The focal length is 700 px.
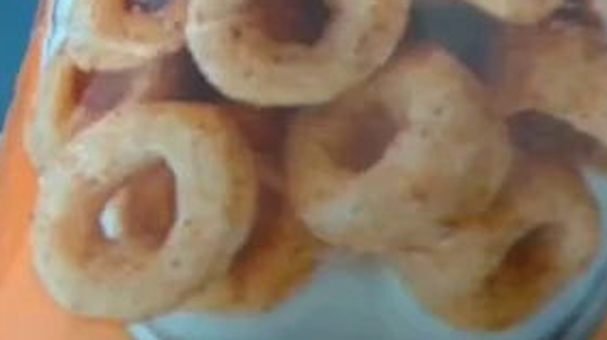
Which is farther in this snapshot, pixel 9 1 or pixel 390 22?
pixel 9 1

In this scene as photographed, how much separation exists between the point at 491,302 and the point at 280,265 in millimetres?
19

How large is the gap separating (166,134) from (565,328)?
4.0 cm

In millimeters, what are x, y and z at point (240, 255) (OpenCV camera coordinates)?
(-6, 8, 61)

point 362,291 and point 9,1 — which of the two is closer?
point 362,291

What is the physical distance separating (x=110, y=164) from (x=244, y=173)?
1.3cm

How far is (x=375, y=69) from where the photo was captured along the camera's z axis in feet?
0.218

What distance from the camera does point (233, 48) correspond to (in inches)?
2.63

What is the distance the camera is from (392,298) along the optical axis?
0.203ft

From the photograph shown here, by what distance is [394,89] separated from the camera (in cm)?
6.6

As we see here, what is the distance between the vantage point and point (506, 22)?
0.224 feet

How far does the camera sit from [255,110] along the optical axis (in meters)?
0.065

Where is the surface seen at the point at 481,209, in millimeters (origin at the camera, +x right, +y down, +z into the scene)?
(16, 4, 64)

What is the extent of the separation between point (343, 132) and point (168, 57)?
0.060 ft

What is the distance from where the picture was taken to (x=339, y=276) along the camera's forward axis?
0.062 m

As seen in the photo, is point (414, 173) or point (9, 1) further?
point (9, 1)

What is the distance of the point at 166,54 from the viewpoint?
2.64 inches

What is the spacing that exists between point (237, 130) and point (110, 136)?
0.040 ft

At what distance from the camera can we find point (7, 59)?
432mm

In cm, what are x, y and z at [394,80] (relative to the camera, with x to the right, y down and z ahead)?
(0.8, -0.8, 6.6)
